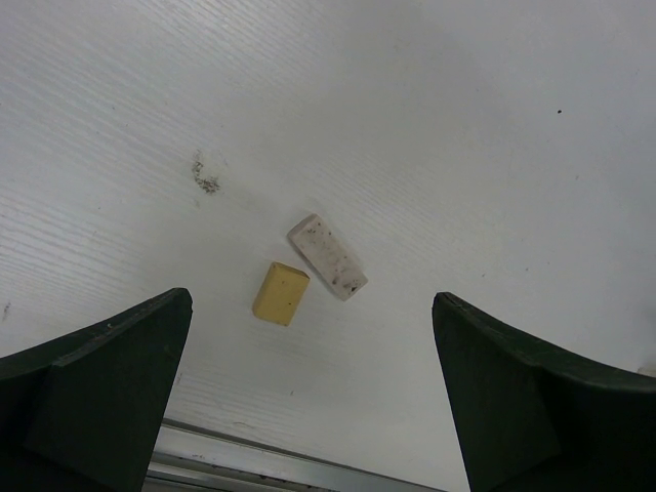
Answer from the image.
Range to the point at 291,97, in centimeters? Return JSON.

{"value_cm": 21.1}

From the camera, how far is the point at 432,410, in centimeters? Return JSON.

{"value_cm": 30.6}

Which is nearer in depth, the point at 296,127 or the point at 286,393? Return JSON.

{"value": "point at 296,127"}

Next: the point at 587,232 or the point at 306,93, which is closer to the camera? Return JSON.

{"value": "point at 306,93"}

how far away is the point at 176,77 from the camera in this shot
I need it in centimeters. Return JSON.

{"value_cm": 19.1}

